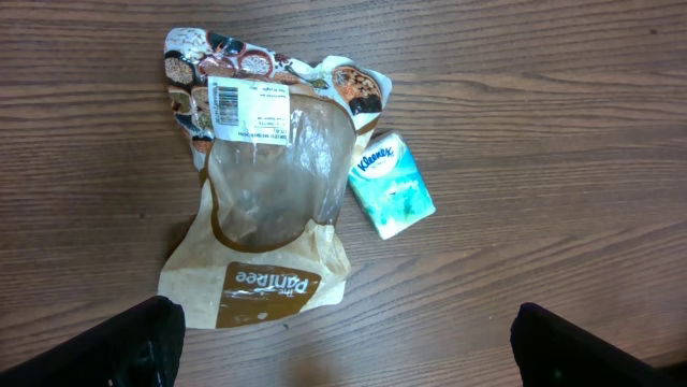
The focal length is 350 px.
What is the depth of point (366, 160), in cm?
27.0
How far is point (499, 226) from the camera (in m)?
0.345
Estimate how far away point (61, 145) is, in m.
0.244
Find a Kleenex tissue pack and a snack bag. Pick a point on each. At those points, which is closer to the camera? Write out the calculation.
Kleenex tissue pack: at (384, 178), depth ~ 27.3 cm
Snack bag: at (277, 116), depth ~ 22.0 cm
Compare the depths: 22.0 < 27.3
Closer to the camera: snack bag
